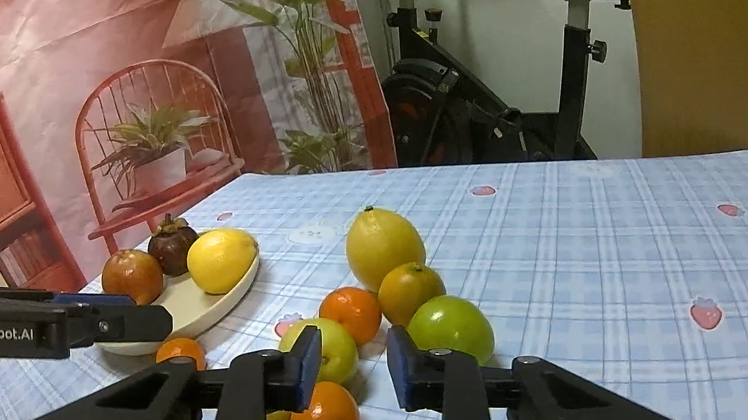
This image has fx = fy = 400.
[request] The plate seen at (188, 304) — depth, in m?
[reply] Around 0.357 m.
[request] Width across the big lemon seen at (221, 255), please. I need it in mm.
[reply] Around 64 mm.
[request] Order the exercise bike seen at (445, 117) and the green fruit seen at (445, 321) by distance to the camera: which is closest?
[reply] The green fruit.
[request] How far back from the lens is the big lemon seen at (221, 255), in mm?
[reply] Around 335 mm.
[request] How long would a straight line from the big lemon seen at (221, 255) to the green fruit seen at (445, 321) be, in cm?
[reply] Around 21.1 cm.
